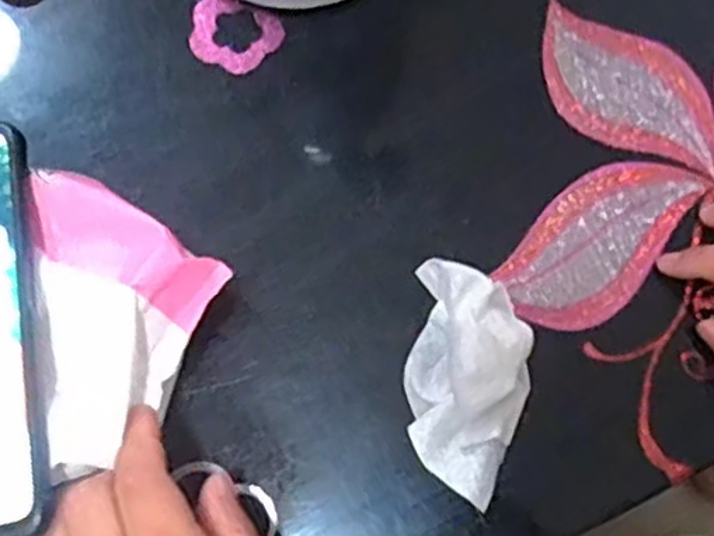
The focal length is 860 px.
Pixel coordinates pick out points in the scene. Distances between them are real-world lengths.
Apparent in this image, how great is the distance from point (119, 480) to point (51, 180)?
0.423 ft

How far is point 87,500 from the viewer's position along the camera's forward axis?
0.318 metres

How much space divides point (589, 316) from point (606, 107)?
112 mm

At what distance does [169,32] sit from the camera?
443mm

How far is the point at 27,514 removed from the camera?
1.044 feet

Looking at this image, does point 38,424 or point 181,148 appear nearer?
point 38,424

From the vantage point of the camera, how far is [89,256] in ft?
1.177

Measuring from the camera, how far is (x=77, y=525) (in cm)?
31.4

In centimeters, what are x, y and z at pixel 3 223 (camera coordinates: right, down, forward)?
(-14.1, -1.8, 35.0)

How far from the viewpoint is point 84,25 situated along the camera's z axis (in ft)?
1.456

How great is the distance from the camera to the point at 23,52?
0.438 meters

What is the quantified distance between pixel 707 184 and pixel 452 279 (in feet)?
0.484

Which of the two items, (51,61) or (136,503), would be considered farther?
(51,61)

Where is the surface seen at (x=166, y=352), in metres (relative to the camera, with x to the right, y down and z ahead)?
(-0.080, 0.035, 0.365)

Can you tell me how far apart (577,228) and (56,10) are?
0.287m

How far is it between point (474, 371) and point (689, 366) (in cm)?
11.8

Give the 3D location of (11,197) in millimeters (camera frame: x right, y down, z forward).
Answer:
(-139, -29, 353)

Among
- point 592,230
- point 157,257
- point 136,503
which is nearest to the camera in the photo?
point 136,503

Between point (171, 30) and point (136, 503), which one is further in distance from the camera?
point (171, 30)

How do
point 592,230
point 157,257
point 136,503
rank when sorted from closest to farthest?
point 136,503 < point 157,257 < point 592,230

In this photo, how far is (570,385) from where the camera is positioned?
0.541 meters

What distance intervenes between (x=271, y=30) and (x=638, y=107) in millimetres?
193

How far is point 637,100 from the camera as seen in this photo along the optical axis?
431mm
